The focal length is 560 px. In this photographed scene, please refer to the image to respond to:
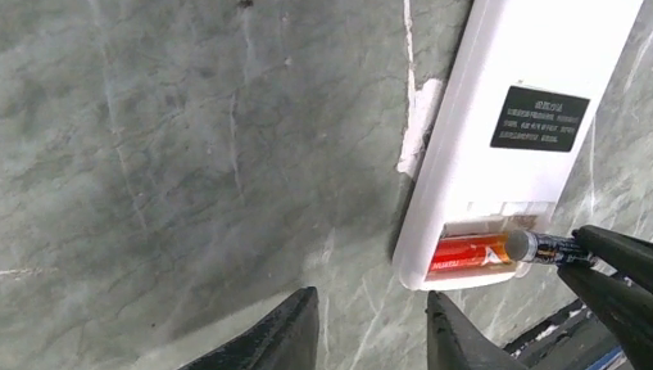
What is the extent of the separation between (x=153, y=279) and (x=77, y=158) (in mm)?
35

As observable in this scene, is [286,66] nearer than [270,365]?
No

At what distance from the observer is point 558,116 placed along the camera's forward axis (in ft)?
0.512

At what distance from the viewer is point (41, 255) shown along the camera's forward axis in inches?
4.75

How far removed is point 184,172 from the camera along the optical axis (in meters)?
0.128

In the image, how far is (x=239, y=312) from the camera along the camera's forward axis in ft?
0.501

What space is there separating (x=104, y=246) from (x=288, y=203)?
1.72 inches

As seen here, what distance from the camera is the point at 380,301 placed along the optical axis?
18.0 centimetres

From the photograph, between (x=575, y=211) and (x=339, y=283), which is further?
(x=575, y=211)

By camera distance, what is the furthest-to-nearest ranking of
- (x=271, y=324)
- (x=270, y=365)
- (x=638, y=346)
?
(x=638, y=346)
(x=271, y=324)
(x=270, y=365)

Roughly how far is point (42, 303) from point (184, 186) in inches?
1.53

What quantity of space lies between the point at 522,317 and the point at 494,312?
0.075ft

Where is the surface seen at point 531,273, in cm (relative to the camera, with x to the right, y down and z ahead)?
(8.5, 3.6, 22.0)

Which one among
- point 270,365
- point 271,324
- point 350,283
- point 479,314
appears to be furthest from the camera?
point 479,314

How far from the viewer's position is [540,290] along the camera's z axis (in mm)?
230

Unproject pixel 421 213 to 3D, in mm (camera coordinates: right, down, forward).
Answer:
(27, 8, 156)

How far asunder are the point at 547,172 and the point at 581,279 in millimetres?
38

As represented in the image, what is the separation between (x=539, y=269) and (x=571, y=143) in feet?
0.249

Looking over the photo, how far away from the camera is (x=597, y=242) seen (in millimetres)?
170

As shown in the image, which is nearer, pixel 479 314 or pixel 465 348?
pixel 465 348

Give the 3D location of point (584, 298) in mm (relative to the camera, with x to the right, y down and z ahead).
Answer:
(84, 37, 168)

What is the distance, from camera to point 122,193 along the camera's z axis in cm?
12.4

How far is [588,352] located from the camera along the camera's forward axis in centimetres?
28.5
